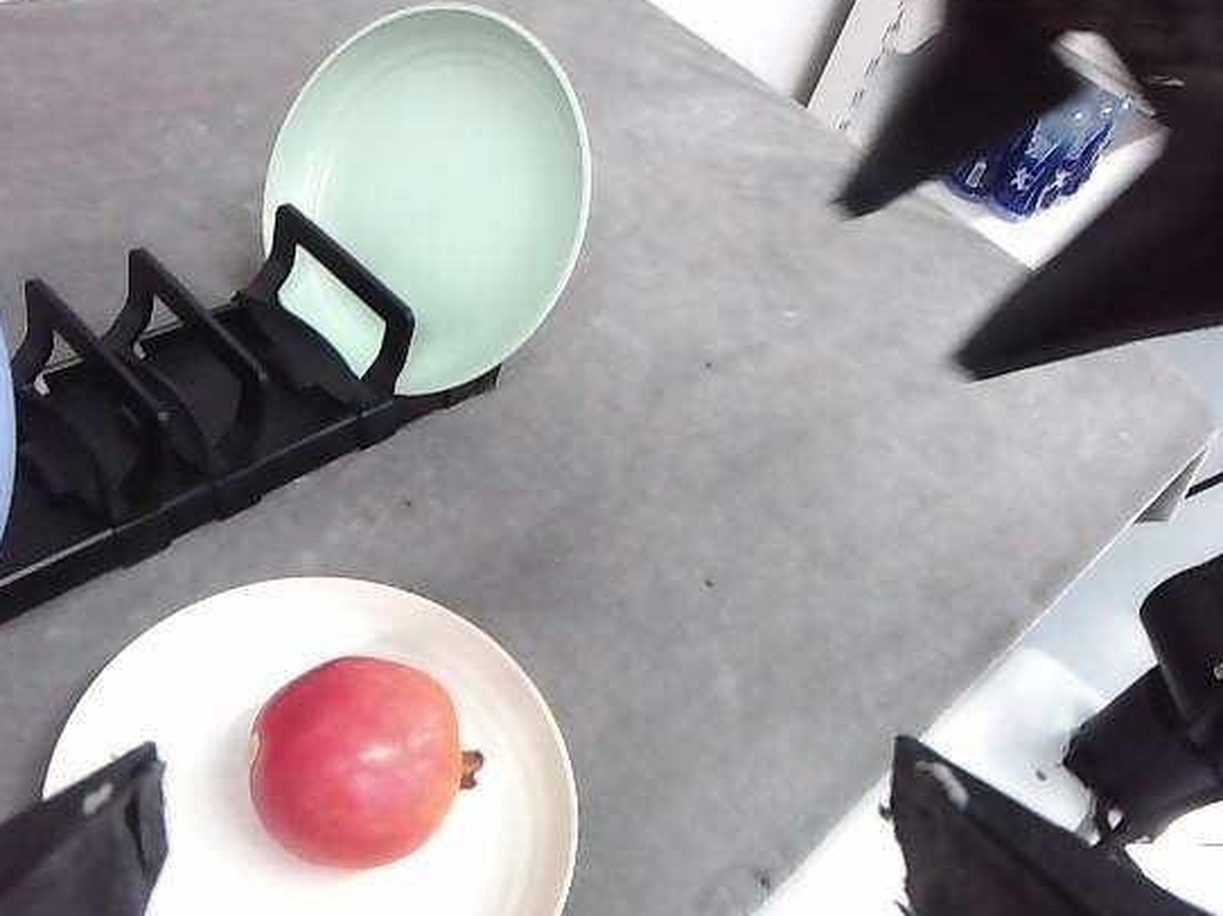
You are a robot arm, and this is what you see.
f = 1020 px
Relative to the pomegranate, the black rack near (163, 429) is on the left in the image.
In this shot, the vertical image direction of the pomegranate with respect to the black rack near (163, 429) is down.
